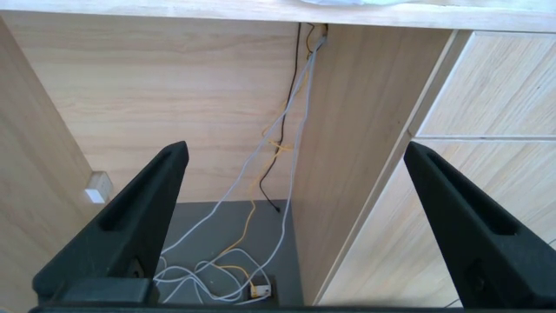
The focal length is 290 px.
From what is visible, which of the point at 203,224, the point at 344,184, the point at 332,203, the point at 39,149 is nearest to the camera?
the point at 344,184

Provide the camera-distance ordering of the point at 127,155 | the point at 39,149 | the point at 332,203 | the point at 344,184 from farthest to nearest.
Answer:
the point at 127,155 → the point at 39,149 → the point at 332,203 → the point at 344,184

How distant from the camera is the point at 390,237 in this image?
1.692ft

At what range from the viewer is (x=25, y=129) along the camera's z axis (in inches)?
27.23

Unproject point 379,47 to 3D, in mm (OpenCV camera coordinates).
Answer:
(151, -171, 412)

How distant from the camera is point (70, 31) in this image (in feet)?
2.153

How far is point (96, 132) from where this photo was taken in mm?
877

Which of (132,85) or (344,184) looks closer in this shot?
(344,184)

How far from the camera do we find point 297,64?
739 mm

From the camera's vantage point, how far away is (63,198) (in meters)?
0.832

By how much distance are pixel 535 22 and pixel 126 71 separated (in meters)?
0.793

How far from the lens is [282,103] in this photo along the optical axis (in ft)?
2.755

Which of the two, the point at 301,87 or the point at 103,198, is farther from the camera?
the point at 103,198

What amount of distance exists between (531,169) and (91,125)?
1.041m

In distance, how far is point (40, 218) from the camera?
747mm

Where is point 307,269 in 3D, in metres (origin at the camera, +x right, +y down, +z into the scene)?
(0.101, 0.321, 0.887)

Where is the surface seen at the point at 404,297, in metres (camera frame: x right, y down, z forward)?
(0.341, 0.347, 0.756)

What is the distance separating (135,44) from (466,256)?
2.584 feet

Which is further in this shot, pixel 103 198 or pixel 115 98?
pixel 103 198

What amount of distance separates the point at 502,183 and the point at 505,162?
57 mm

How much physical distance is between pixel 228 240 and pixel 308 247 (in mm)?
343

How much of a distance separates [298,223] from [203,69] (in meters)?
0.605

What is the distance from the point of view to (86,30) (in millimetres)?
657
